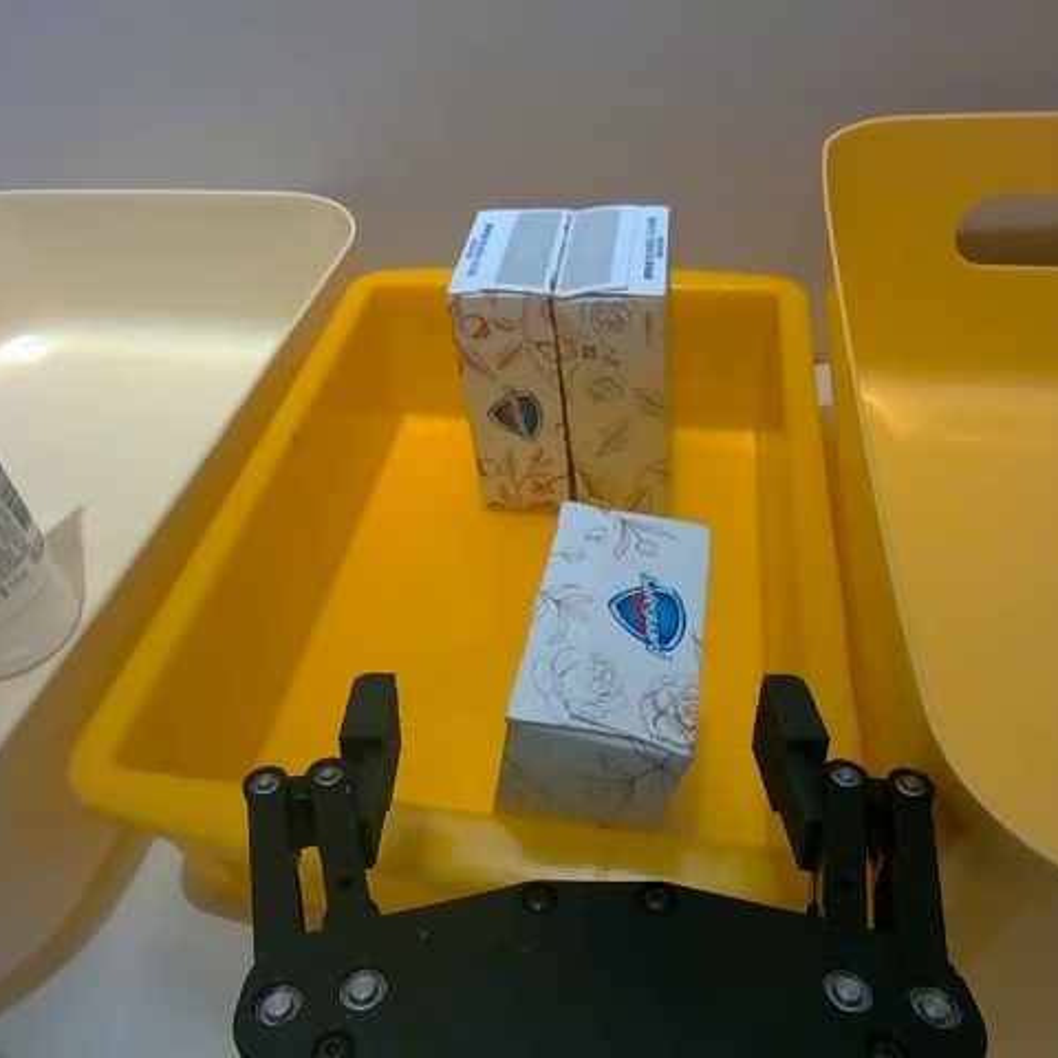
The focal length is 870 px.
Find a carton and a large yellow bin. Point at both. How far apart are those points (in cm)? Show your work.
Carton: pixel (602, 710), depth ~ 16.2 cm
Large yellow bin: pixel (1034, 413), depth ~ 37.1 cm
Difference in the image plane ~ 22.2 cm
Depth difference = 37.1 - 16.2 = 20.9 cm
Straight-line distance = sqrt(difference in the image plane**2 + depth difference**2) = sqrt(22.2**2 + 20.9**2) = 30.5 cm
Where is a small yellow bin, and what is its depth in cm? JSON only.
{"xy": [353, 556], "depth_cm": 33.9}
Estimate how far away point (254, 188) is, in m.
0.410
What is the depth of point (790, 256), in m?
0.382
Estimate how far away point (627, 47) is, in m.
0.335
